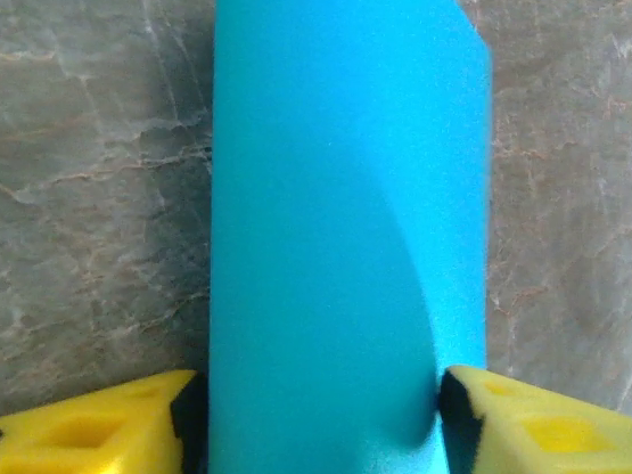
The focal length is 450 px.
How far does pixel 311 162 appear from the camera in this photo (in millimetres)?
75

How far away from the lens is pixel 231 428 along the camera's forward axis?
7.9 centimetres

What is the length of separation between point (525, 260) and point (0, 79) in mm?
174

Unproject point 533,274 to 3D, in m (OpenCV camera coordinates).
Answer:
(0.087, 0.015, 0.181)

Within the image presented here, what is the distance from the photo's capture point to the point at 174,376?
3.48 inches

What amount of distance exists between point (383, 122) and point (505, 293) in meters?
0.115

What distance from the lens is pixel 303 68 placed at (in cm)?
7.4

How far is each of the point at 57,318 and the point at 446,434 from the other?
7.9 centimetres

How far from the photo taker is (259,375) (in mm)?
76

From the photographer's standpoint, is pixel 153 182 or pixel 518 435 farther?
pixel 153 182

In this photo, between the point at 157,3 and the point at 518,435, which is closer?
the point at 518,435

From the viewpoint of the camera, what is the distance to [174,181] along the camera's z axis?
3.54 inches

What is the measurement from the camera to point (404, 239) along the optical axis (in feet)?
0.276

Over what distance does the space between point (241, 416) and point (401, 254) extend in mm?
40

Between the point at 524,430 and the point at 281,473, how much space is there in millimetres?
40

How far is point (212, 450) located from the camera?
0.087 metres

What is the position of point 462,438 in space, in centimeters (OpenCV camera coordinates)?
(2.7, 3.6, 8.2)

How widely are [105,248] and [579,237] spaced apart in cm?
19.9

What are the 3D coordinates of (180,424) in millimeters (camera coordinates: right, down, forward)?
(-25, 35, 84)

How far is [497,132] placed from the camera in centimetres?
15.6
